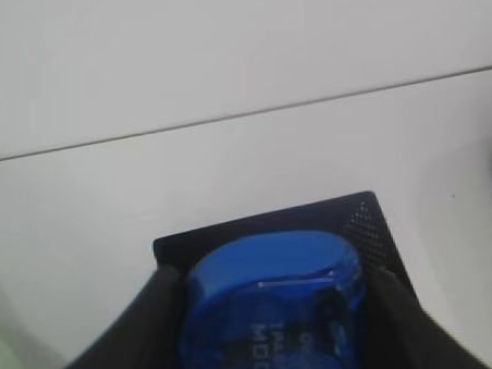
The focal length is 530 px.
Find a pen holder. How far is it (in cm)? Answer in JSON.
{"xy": [367, 224], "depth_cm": 16.2}
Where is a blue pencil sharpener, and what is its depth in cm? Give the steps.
Pixel: (271, 330)
Edge pixels: (186, 313), (361, 329)
Span in the image = sqrt((361 - 186)^2 + (329 - 313)^2) = 176 px
Actual span: about 3.4 cm
Distance = focal length * actual span / span in the image = 530 * 3.4 / 176 = 10.2 cm
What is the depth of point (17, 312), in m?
0.236
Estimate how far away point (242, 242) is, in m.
0.110
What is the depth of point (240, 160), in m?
0.286
